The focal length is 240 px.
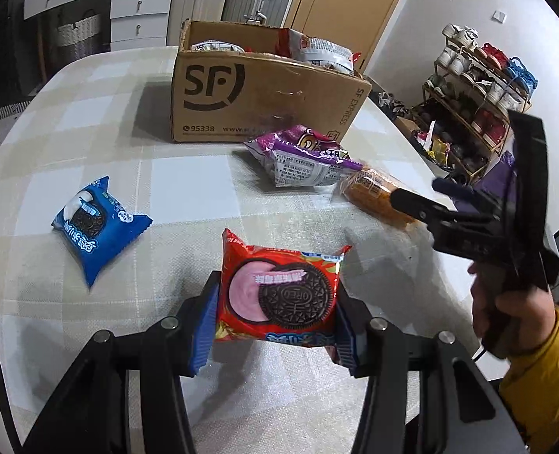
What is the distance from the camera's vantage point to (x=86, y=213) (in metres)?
0.15

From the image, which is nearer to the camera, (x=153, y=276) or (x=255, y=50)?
(x=153, y=276)

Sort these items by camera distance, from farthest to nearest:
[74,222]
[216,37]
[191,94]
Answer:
[216,37] > [191,94] > [74,222]

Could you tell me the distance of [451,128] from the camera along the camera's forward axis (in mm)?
1462

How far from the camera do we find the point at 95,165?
0.693 feet

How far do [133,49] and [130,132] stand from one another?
1.329 feet

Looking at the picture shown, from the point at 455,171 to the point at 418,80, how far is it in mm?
1140

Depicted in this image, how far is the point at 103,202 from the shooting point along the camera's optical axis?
161 millimetres

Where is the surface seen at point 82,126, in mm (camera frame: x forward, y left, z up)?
(234, 283, 141)

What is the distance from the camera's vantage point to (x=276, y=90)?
22.9 centimetres

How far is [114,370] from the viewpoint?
53mm

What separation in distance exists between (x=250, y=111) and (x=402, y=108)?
2.26m

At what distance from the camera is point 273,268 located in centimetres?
10.1

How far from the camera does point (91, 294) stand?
0.15 meters

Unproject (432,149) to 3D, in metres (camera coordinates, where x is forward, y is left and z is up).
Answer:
(1.071, -0.838, 0.414)

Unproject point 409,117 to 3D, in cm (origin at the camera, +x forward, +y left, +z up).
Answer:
(175.0, -116.7, 96.5)

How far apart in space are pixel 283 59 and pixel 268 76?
0.02 m

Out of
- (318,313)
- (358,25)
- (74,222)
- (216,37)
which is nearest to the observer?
(318,313)

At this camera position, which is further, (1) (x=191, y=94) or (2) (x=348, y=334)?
(1) (x=191, y=94)

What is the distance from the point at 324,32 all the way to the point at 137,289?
8.970 feet

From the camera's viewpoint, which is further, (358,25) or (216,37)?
(358,25)

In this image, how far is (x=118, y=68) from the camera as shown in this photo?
0.34 metres

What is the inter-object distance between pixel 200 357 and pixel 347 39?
2945 mm
